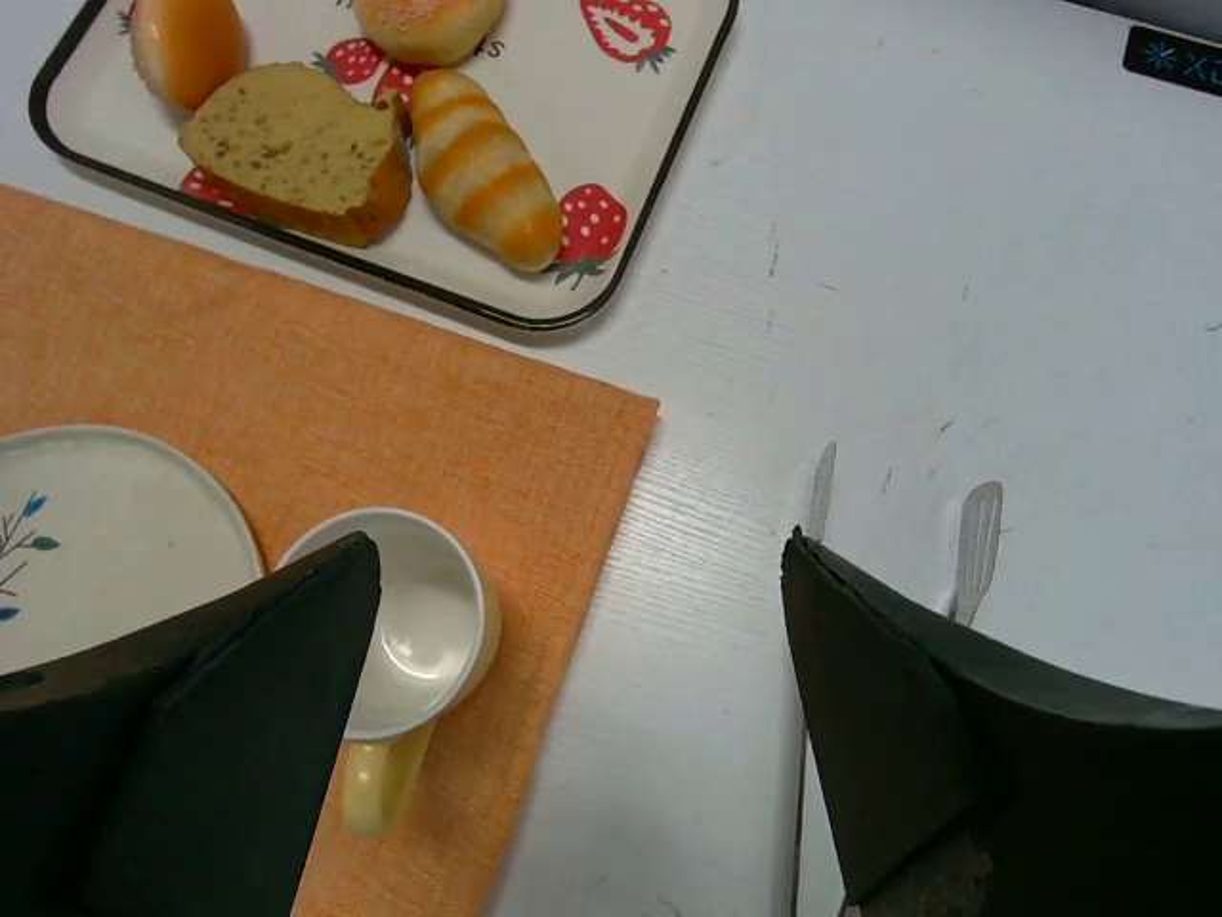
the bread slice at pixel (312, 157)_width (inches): 4.7
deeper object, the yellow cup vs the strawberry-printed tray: strawberry-printed tray
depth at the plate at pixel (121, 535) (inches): 14.3
